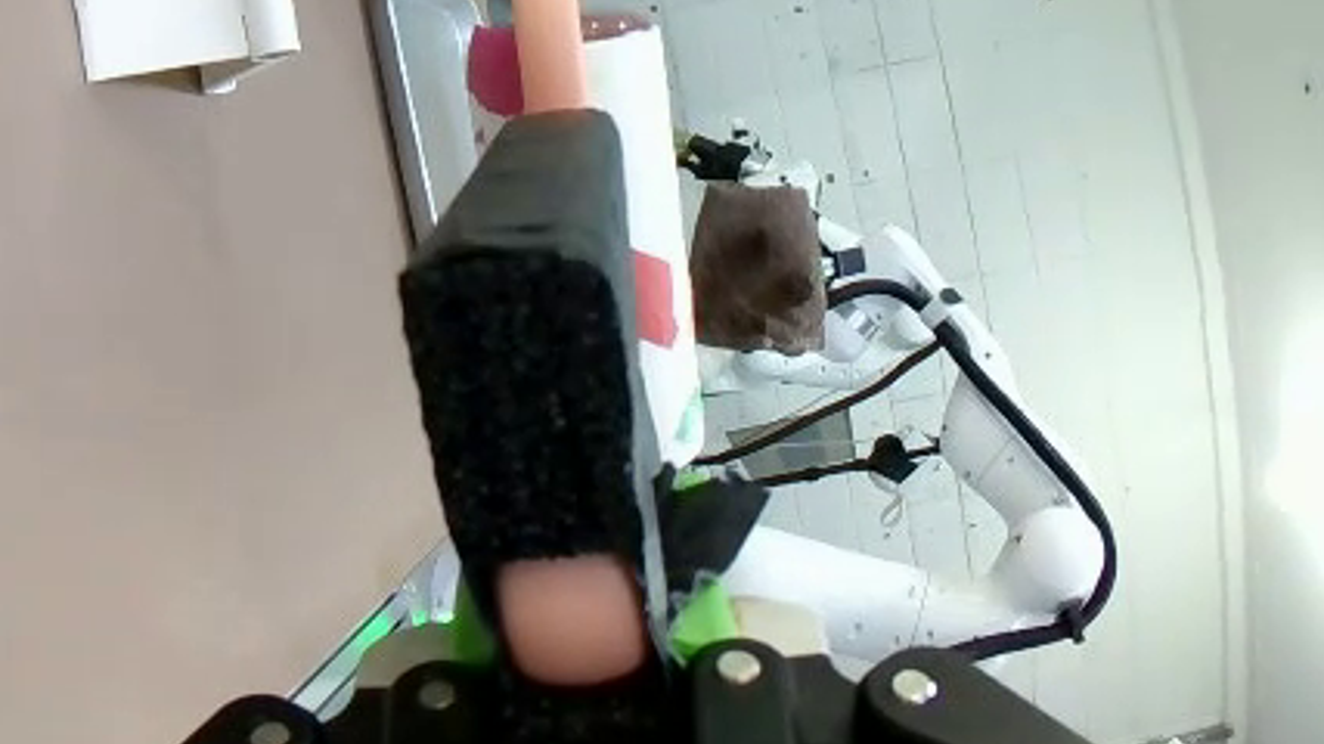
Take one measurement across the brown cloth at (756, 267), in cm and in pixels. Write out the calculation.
Actual span: about 14.3 cm
Opposite edges: (756, 190), (756, 348)
Apparent span = 348 - 190 = 158 px
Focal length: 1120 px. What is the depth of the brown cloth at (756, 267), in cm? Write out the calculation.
Distance = focal length * actual span / apparent span = 1120 * 14.3 / 158 = 101.4 cm
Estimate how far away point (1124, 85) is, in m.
3.751
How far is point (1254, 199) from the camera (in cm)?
322.3
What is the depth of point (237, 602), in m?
0.568
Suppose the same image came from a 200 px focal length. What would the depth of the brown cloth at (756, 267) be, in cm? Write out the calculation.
Distance = focal length * actual span / apparent span = 200 * 14.3 / 158 = 18.1 cm
